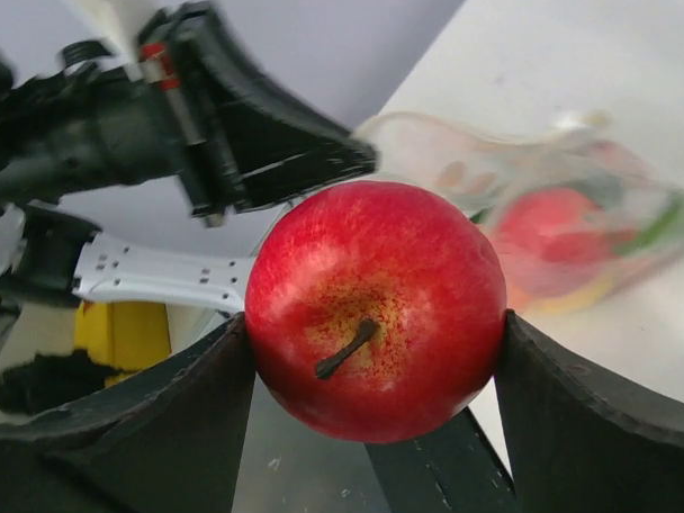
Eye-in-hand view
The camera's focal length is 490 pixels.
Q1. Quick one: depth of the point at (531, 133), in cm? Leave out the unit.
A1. 50

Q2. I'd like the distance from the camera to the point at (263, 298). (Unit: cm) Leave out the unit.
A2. 13

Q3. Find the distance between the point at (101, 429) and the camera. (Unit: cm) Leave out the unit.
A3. 7

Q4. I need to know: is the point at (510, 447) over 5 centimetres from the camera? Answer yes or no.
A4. Yes

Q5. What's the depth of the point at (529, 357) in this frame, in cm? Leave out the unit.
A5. 11

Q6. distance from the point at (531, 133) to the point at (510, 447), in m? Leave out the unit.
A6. 0.44

